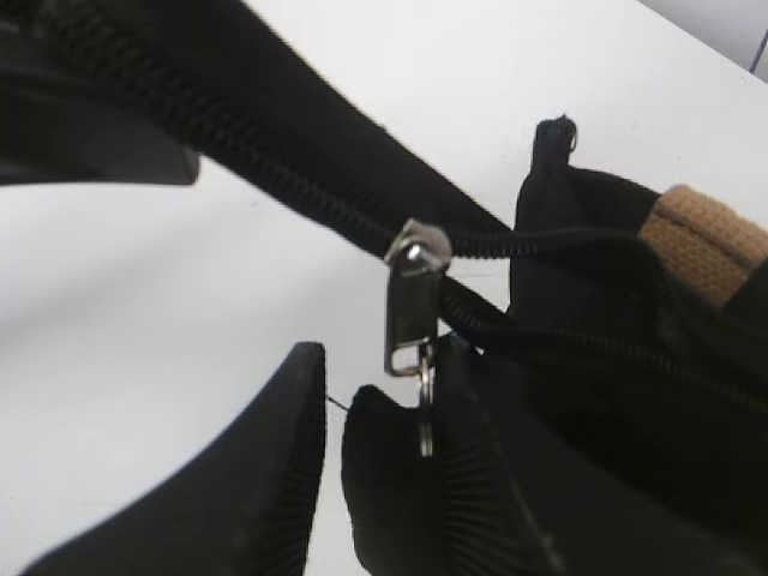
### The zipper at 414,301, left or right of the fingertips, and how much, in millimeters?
About 6 mm to the right, I think.

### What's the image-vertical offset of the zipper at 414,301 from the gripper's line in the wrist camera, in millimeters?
That's 22 mm up, gripper frame.

